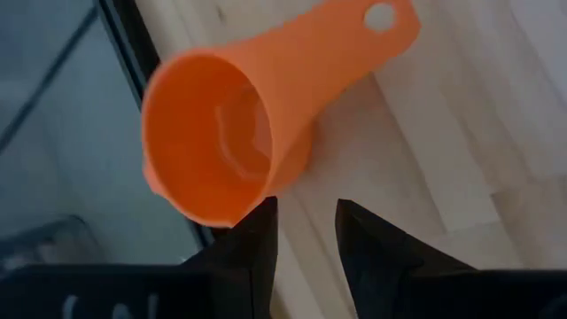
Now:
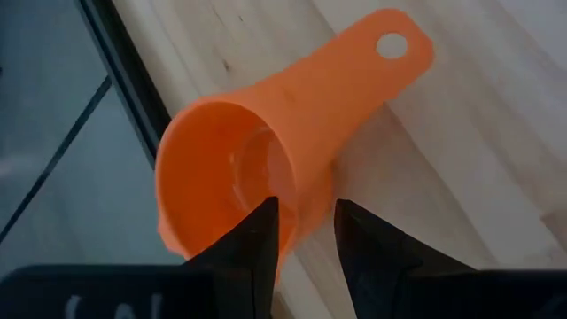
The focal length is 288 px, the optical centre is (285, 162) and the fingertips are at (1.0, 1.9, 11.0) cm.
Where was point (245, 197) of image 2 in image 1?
[231, 150]
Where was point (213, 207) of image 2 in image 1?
[198, 154]
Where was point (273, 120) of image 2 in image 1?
[259, 83]
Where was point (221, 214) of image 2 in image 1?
[207, 164]
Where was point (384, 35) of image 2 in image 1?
[374, 3]
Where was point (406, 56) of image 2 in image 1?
[392, 29]
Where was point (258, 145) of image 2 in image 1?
[245, 101]
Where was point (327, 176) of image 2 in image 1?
[307, 134]
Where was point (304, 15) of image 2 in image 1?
out of view
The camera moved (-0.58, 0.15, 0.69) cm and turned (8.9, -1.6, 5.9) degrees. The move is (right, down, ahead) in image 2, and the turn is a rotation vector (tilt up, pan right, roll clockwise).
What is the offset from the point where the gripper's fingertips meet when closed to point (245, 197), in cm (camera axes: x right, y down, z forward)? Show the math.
Match in image 1: (231, 150)
Lens distortion: small
Without the rotation = (231, 150) rotated by (-8.9, 1.6, -5.9) degrees = (240, 200)
Disparity in x = 240 - 245 = -5 px, too small to triangulate
Estimated depth ~ 16.5 cm
Right of the camera = (x - centre x) * depth / focal length = (245 - 285) * 16.5 / 288 = -2.3 cm
Down from the camera = (y - centre y) * depth / focal length = (197 - 162) * 16.5 / 288 = 2.0 cm
Offset = (right, down, depth) - fingertips = (-2.3, 2.0, 16.5) - (1.0, 1.9, 11.0) = (-3.3, 0.1, 5.5) cm
If I closed now, would that point be between the fingertips? no
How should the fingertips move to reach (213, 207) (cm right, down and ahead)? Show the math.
Match in image 1: (198, 154)
Lens distortion: small
Without the rotation = (198, 154) rotated by (-8.9, 1.6, -5.9) degrees = (208, 207)
Disparity in x = 208 - 213 = -5 px, too small to triangulate
Estimated depth ~ 15.7 cm
Right of the camera = (x - centre x) * depth / focal length = (213 - 285) * 15.7 / 288 = -3.9 cm
Down from the camera = (y - centre y) * depth / focal length = (207 - 162) * 15.7 / 288 = 2.5 cm
Offset = (right, down, depth) - fingertips = (-3.9, 2.5, 15.7) - (1.0, 1.9, 11.0) = (-4.9, 0.6, 4.7) cm
If I closed now, would that point be between the fingertips? no
